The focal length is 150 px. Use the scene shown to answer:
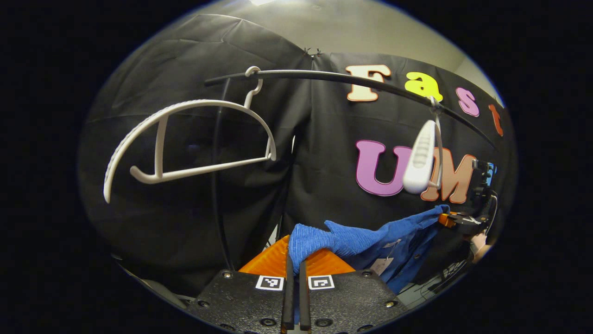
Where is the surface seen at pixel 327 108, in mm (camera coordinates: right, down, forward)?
(189, -429, 813)

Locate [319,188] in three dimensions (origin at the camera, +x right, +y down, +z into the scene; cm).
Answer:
(13.6, 11.9, 84.8)

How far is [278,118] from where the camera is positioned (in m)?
0.730

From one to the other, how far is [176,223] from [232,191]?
0.958 ft

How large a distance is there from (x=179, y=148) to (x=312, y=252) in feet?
1.578

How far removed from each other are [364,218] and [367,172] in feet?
0.924

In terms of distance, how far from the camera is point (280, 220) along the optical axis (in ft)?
3.313

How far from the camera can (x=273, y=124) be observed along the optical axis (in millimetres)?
715

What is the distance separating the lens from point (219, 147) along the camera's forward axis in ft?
0.740

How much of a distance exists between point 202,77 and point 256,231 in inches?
34.01

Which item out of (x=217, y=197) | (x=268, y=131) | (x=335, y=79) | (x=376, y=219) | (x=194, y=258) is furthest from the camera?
(x=376, y=219)

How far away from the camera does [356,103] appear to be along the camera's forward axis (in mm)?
703

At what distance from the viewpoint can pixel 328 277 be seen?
6.4 centimetres

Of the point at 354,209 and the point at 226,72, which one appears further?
the point at 354,209

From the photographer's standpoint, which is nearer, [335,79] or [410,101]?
[335,79]

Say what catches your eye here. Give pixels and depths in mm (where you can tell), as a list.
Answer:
- dark rail (333,79): 185 mm
- blue ribbed garment (352,241)

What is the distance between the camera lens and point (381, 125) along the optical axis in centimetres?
62.7

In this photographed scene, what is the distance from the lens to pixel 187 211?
1.378 ft
